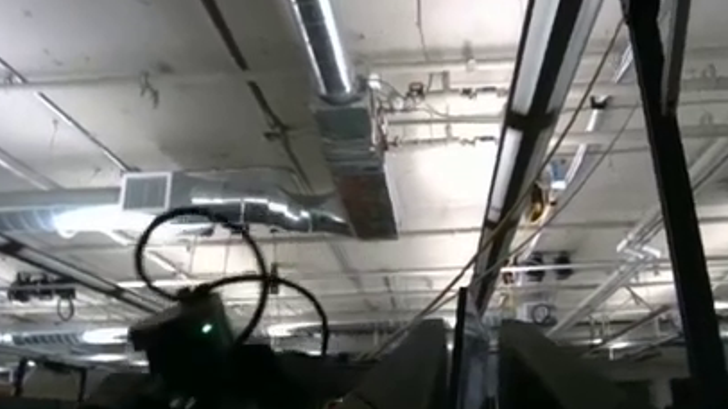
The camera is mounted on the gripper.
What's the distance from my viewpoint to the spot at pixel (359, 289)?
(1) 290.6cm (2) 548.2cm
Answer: 2
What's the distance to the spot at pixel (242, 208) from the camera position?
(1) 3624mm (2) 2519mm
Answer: 1
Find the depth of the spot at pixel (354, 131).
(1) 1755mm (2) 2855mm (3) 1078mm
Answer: 2
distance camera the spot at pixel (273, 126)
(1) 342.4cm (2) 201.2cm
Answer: 1
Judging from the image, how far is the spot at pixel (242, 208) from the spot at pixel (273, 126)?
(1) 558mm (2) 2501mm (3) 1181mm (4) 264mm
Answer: 1
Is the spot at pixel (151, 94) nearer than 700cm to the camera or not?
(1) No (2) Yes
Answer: 2
